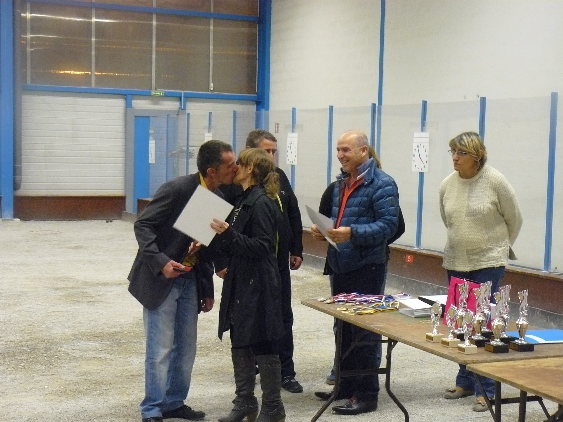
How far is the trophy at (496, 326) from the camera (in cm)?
430.0
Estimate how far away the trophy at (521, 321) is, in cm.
434.2
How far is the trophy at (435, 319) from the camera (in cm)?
450.2
